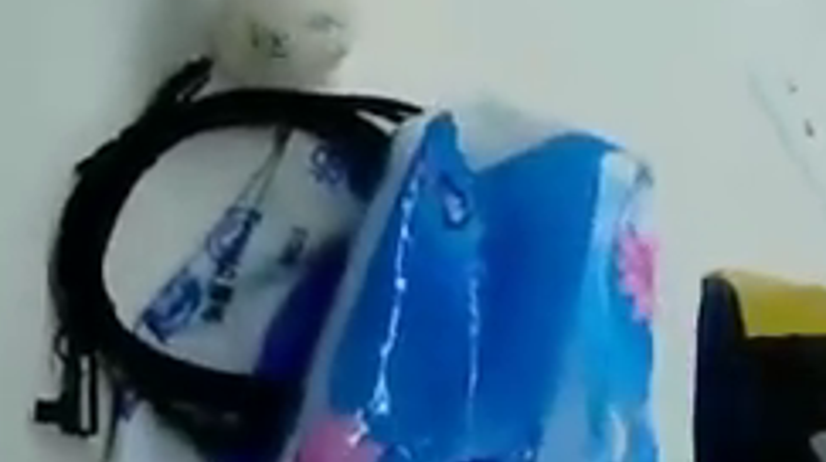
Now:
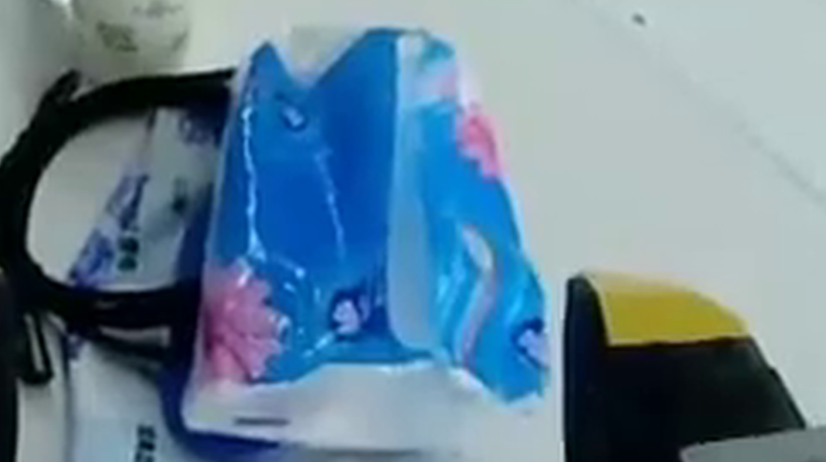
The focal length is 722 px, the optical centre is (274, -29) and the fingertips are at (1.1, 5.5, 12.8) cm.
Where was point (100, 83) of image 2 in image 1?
[232, 85]
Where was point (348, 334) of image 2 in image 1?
out of view
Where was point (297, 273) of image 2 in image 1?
[419, 440]
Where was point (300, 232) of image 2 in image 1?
[433, 383]
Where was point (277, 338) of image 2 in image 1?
out of view
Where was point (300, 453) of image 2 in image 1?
out of view
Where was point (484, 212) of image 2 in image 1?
[633, 381]
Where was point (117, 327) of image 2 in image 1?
[186, 401]
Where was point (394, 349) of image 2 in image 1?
out of view
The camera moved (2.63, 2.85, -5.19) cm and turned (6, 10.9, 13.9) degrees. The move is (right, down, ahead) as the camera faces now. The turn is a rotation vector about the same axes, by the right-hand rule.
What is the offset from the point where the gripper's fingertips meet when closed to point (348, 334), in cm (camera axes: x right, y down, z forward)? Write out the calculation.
Same point in image 1: out of view, so can't triangulate
Depth ~ 15.7 cm
Right of the camera ~ 1.8 cm
Down from the camera ~ 8.7 cm
From the fingertips = (right, down, depth) - fingertips = (1.8, 8.7, 15.7) - (1.1, 5.5, 12.8) = (0.7, 3.2, 2.9) cm
If I closed now, would that point be between the fingertips? no
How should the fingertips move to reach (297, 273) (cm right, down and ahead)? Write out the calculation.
Same point in image 1: (419, 440)
Lens distortion: too large to triangulate
Depth ~ 17.7 cm
Right of the camera ~ 0.6 cm
Down from the camera ~ 7.9 cm
From the fingertips = (right, down, depth) - fingertips = (0.6, 7.9, 17.7) - (1.1, 5.5, 12.8) = (-0.5, 2.4, 4.9) cm
If I closed now, would that point be between the fingertips? no
